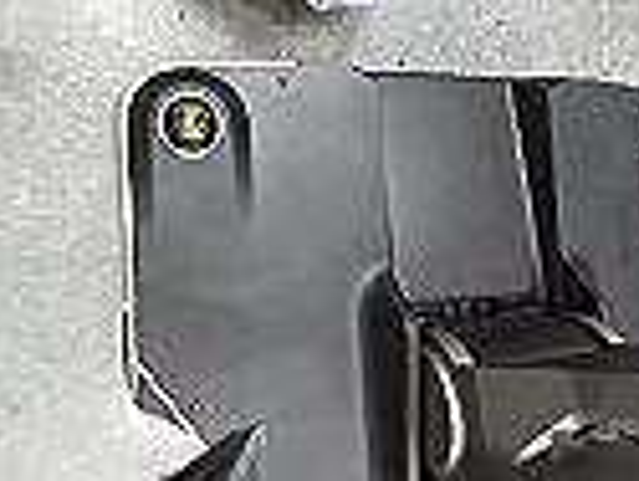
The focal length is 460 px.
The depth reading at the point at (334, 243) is 42.6 cm.
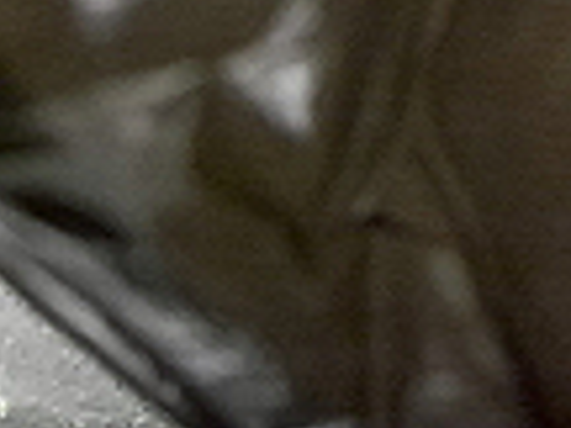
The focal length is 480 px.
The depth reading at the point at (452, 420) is 10.1 cm.
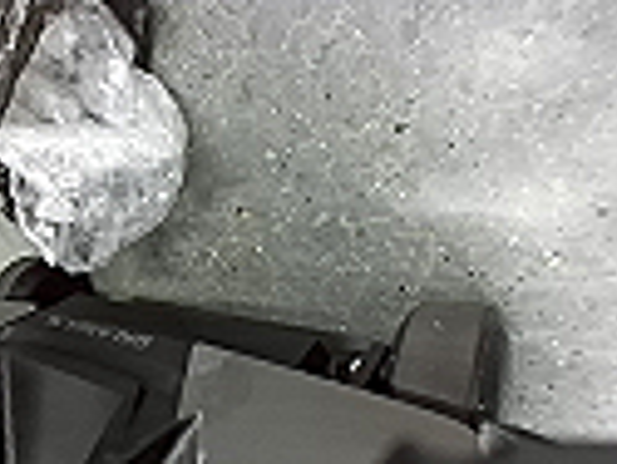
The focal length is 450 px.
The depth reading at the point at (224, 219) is 49.7 cm.
